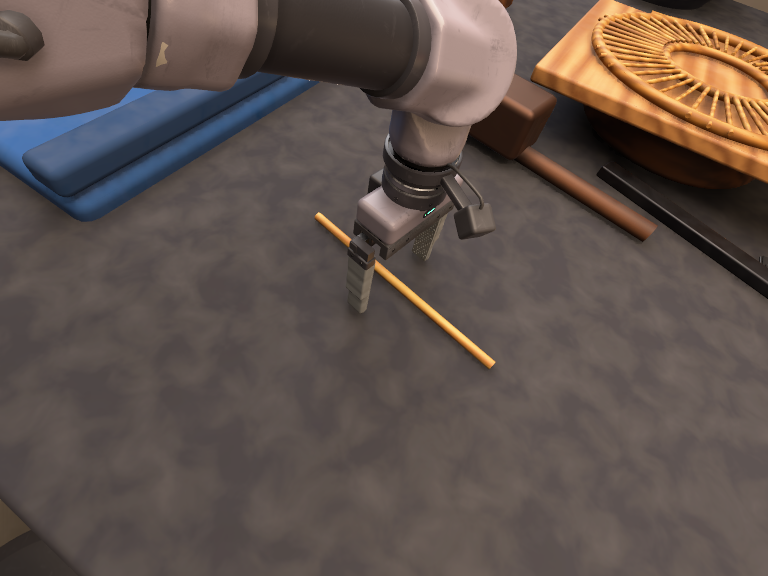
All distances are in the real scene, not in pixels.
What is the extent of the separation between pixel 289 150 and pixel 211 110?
0.121 m

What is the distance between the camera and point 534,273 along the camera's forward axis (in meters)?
0.557

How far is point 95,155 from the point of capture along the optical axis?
1.549 feet

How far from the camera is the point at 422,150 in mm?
312

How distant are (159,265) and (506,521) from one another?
47.4 cm

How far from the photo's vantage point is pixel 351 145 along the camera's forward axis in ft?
2.152

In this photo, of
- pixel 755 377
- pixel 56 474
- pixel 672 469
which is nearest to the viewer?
pixel 56 474

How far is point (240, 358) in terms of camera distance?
0.431 meters

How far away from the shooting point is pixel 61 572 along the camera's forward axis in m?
0.725

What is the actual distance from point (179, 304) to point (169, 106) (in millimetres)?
278

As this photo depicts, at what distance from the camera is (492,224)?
1.054 feet

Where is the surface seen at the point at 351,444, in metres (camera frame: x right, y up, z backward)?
(-0.033, -0.157, -0.399)

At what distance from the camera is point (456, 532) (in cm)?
36.9

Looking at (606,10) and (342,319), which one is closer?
(342,319)

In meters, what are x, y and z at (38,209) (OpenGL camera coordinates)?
(-0.437, 0.099, -0.502)

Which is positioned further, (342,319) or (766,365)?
(766,365)

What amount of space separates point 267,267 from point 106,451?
248 millimetres

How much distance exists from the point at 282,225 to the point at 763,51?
3.299 feet

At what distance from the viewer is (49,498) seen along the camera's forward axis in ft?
1.117

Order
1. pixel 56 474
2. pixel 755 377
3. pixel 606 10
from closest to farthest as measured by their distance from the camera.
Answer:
pixel 56 474 < pixel 755 377 < pixel 606 10

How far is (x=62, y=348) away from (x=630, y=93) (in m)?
0.828

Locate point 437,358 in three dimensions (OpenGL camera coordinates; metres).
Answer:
(0.063, -0.082, -0.464)

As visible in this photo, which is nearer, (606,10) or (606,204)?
(606,204)
